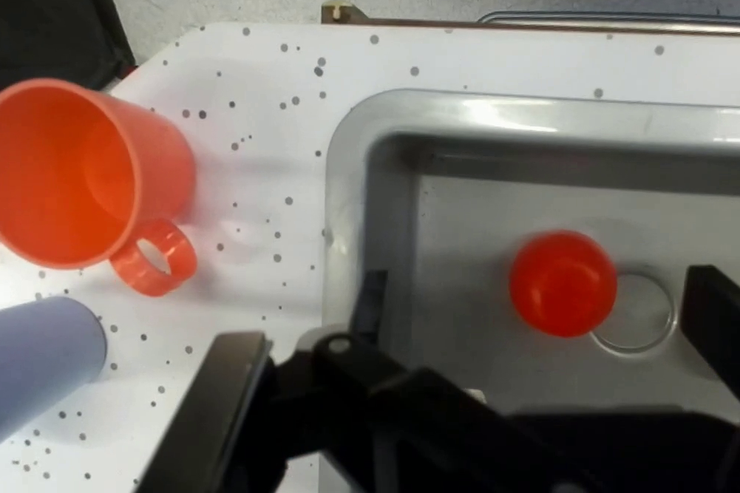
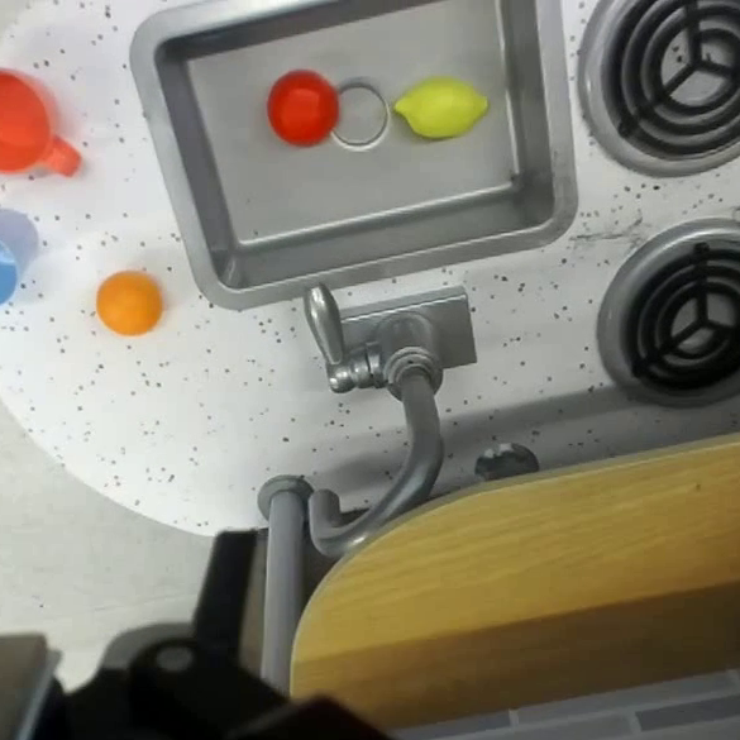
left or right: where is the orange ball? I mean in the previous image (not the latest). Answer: Right
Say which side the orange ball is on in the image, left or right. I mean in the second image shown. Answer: Left
